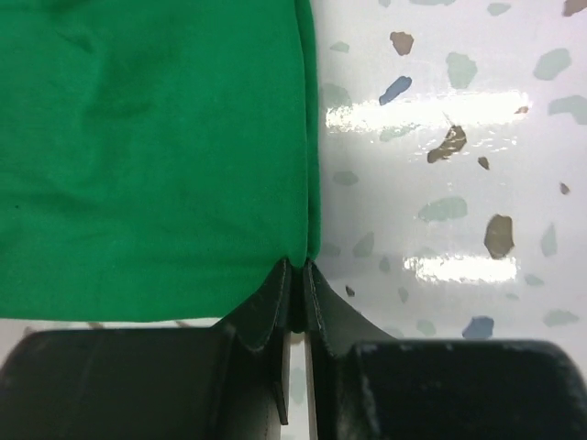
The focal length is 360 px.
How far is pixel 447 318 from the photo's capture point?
17.1cm

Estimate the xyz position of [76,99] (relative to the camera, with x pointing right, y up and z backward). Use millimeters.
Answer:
(-111, 63, -177)

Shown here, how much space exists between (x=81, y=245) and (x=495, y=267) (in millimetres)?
203

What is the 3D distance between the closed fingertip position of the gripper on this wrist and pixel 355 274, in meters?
0.040

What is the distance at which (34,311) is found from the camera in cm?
19.5

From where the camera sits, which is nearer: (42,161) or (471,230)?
(471,230)

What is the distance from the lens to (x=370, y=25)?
0.511 ft

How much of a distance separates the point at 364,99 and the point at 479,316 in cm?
11.4

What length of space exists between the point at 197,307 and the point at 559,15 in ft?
0.657

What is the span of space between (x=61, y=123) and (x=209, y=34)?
0.291ft

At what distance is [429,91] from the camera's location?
156mm

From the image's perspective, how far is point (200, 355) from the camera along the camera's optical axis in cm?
3.2

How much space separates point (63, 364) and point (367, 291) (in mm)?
156

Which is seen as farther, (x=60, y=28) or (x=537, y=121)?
(x=60, y=28)

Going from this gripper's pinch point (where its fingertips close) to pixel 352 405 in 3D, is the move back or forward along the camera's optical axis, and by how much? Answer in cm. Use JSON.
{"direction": "back", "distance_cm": 11.2}

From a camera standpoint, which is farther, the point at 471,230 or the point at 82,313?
the point at 82,313

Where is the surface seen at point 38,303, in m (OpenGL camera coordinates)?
(-0.143, -0.043, -0.194)

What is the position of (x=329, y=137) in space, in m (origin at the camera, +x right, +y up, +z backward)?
(0.013, 0.041, -0.168)

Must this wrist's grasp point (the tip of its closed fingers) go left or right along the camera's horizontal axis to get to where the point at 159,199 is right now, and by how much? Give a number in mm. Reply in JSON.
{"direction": "left", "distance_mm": 67}

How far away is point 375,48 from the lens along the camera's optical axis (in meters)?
0.157

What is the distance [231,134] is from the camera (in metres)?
0.166

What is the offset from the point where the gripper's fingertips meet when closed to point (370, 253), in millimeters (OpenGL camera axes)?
(35, 5, -24)

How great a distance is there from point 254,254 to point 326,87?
8.4cm

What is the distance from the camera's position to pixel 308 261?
139 millimetres

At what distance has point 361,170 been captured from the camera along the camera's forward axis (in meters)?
0.167
